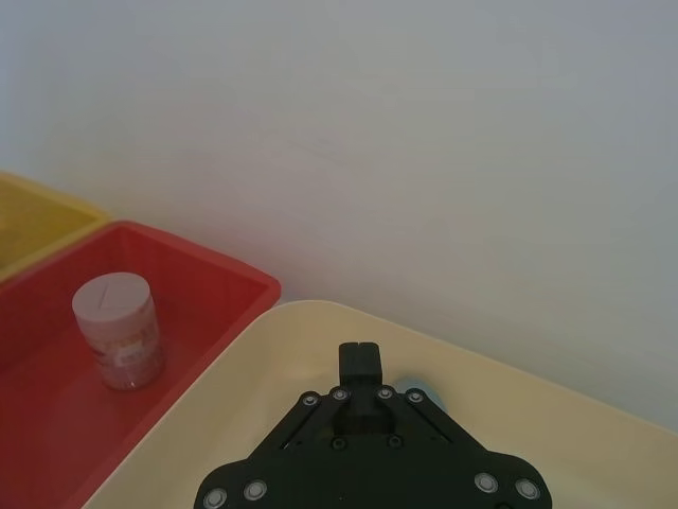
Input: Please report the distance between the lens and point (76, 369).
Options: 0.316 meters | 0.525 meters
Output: 0.316 meters
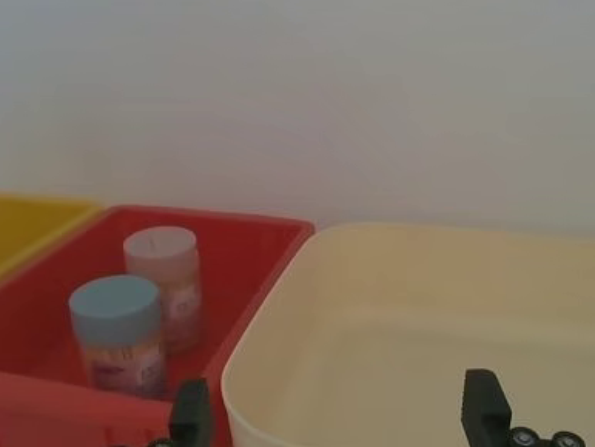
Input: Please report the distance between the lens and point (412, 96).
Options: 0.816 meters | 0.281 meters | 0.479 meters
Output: 0.479 meters
